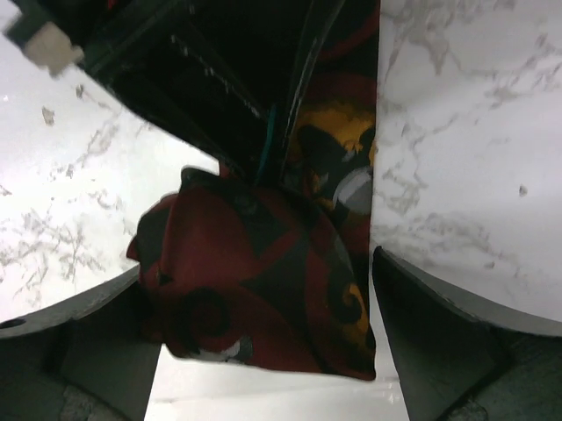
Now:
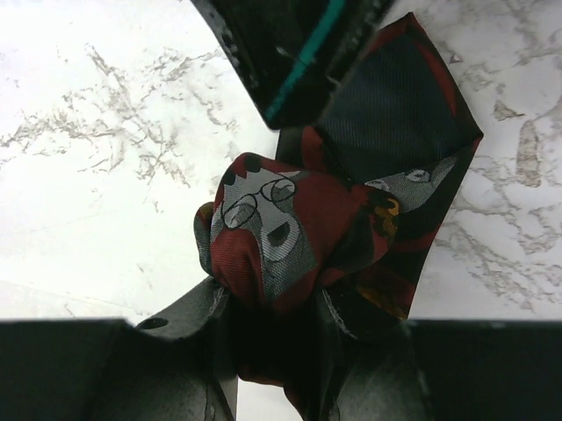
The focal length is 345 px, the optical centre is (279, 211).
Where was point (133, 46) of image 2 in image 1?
[29, 172]
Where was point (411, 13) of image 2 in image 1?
moved
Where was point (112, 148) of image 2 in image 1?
[37, 261]
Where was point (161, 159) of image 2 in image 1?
[76, 255]
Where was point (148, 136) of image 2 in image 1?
[61, 240]
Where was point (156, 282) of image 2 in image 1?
hidden
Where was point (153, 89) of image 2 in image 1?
[53, 199]
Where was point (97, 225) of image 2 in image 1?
hidden
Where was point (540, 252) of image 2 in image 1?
[411, 207]
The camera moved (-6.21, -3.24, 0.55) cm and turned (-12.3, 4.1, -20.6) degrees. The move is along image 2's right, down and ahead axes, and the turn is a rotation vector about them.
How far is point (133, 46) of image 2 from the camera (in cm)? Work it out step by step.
In image 1: (29, 172)
Lens distortion: small
With the camera's turn undone = (29, 172) rotated by (12.3, -4.1, 20.6) degrees = (16, -14)
Shift in x = 16 − 133 = -117 px
Pixels from centre = 16 − 279 = -263 px
Depth = (focal length × move right − pixels from centre × move ahead) / shift = (345 × (-6.21) − (-263) × 0.55) / (-117) = (-2142.45 − (-144.65)) / (-117) = -1997.8 / (-117) = 17.1 cm
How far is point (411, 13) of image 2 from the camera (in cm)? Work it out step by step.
In image 1: it moved, so can't triangulate
Depth ≈ 13.4 cm
